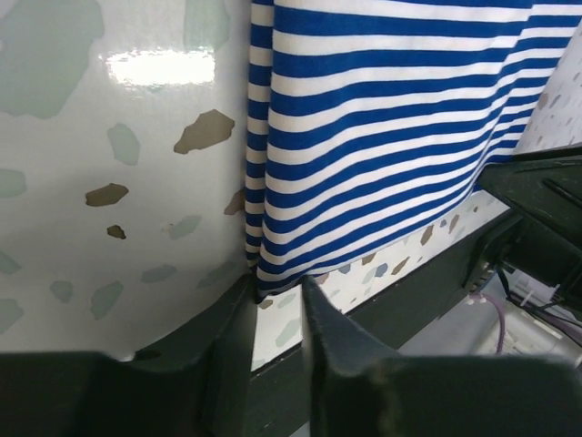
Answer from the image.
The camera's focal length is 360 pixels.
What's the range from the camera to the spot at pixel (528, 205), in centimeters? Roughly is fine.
It's 22 cm away.
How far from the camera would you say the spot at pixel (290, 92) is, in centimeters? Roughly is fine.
Estimated at 9 cm.
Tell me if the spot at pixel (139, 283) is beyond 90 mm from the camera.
yes
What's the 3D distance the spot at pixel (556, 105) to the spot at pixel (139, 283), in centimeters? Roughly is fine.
I get 35 cm.
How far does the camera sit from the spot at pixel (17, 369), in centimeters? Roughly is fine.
It's about 3 cm away.
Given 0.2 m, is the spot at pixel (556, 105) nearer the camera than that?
no
